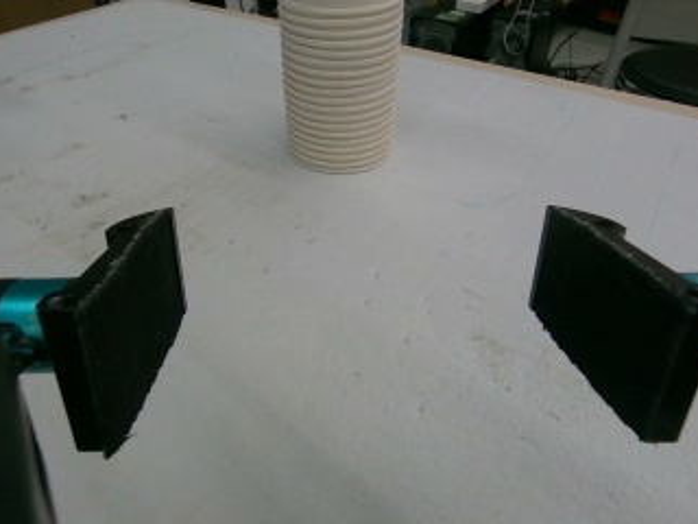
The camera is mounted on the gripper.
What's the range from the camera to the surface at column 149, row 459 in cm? 16.7 cm
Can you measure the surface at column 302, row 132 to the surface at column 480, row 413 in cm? 19.7 cm
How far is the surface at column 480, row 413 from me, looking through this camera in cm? 18.4 cm
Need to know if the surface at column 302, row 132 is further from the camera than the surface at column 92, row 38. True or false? false
